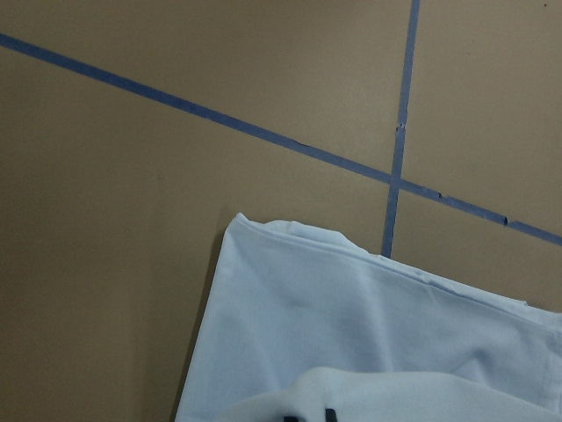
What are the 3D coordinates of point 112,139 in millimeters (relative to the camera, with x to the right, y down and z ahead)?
(-130, -57, 315)

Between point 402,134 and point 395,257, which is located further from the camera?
point 402,134

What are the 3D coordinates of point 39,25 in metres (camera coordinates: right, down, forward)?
(-0.193, -0.151, 0.325)

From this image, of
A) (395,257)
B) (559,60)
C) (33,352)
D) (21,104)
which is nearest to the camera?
(33,352)

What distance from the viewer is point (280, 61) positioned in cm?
38.2

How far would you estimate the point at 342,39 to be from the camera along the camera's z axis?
41.2 centimetres

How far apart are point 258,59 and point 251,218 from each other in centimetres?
15.3

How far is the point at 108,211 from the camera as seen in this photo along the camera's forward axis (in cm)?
29.9

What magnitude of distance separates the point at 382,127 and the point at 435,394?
0.243 metres

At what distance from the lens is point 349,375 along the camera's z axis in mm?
231

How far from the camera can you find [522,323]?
376 mm

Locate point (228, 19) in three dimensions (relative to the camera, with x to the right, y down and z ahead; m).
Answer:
(-0.049, -0.179, 0.379)

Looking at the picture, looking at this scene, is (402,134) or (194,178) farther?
(402,134)

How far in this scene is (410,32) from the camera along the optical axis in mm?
444

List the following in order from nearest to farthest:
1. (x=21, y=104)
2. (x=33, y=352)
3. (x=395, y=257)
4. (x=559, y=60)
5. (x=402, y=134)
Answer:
(x=33, y=352)
(x=21, y=104)
(x=395, y=257)
(x=402, y=134)
(x=559, y=60)

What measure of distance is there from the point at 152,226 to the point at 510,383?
331mm

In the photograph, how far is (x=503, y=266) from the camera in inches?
15.29

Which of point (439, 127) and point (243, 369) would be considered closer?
point (243, 369)

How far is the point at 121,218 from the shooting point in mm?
300

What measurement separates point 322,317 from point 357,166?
0.458 feet

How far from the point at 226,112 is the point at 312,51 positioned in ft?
0.375

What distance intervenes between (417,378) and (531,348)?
191 mm

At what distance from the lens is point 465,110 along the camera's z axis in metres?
0.434
